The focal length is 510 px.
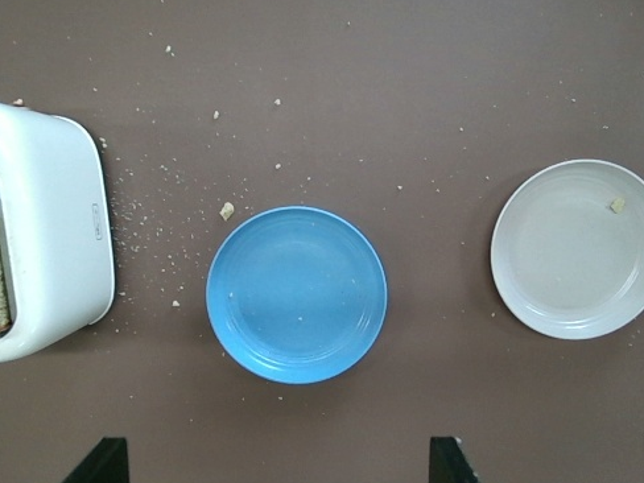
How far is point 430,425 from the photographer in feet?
1.973

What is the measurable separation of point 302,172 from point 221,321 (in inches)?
7.44

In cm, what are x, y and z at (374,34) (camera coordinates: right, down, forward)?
(5.6, -22.3, 55.7)

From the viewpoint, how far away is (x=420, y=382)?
0.596m

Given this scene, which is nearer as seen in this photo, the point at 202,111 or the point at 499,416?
the point at 202,111

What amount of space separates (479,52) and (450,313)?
0.953 ft

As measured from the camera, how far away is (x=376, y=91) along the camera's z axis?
56.3 centimetres

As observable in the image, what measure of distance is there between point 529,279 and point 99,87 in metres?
0.521

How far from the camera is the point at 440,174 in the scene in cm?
57.3

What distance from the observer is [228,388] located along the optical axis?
23.32 inches

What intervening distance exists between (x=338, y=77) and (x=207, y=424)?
42.5cm

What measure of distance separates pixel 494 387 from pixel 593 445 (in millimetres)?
143

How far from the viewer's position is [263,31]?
554 millimetres

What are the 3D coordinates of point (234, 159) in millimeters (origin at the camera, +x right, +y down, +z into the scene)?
(-97, -91, 566)

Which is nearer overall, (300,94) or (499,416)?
(300,94)

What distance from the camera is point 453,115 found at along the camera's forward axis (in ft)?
1.859

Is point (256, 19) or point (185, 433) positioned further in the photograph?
point (185, 433)

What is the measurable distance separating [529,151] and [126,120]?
44.7 centimetres

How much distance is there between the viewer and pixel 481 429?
60.3 cm

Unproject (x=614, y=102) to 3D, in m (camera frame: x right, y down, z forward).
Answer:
(0.322, -0.153, 0.568)

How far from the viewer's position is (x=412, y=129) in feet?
1.862
